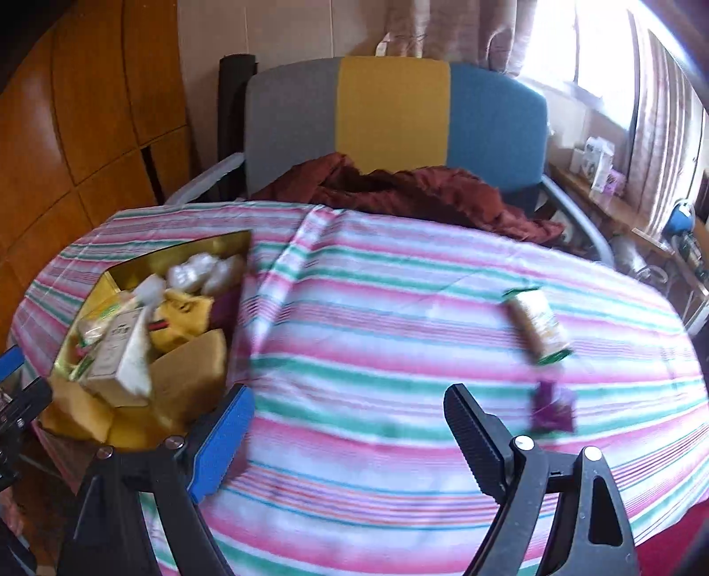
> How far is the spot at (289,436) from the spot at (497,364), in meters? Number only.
0.213
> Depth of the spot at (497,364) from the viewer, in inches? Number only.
9.8
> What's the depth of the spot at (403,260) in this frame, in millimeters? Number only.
357
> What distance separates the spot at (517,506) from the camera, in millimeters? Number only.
43
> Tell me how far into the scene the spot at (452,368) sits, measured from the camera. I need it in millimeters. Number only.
248
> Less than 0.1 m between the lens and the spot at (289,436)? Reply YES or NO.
NO
